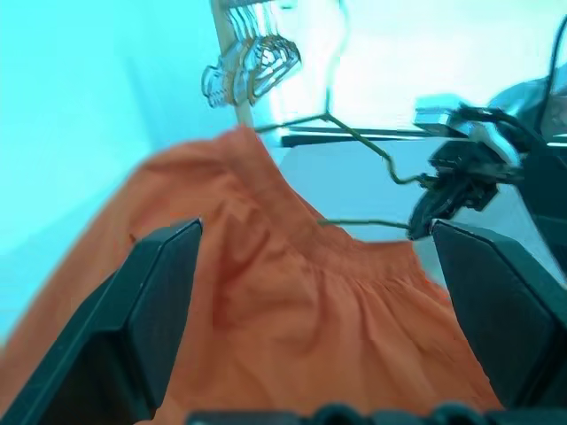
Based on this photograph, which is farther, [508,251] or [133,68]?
[133,68]

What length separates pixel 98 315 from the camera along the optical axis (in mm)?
62

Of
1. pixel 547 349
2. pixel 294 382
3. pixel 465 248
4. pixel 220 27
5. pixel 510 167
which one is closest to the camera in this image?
pixel 547 349

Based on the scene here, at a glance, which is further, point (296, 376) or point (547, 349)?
point (296, 376)

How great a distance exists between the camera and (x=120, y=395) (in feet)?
0.209

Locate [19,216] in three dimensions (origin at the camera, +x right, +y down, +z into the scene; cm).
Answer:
(-41.7, 0.5, 54.5)

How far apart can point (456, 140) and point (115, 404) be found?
0.351m

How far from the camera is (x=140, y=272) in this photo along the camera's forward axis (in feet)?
0.230

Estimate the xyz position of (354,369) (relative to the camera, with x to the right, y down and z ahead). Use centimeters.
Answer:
(4.9, 10.6, 23.4)

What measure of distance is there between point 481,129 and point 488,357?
292 millimetres

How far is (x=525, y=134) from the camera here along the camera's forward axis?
0.319 meters

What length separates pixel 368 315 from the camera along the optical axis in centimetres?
25.8

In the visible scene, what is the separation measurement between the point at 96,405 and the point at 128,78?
0.801 meters

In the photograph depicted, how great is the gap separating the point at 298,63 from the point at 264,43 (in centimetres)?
14.5

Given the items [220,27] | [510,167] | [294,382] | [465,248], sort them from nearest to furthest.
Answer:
[465,248] < [294,382] < [510,167] < [220,27]

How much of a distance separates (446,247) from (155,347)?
8.1cm

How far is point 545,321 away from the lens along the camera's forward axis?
0.205 feet

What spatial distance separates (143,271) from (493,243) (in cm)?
7.7

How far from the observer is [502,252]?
75 mm

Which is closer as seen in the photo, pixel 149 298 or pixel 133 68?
pixel 149 298

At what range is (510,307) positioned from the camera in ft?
0.234

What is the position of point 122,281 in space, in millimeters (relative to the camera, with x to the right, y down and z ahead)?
(-32, 13, 69)

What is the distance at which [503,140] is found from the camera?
311 mm
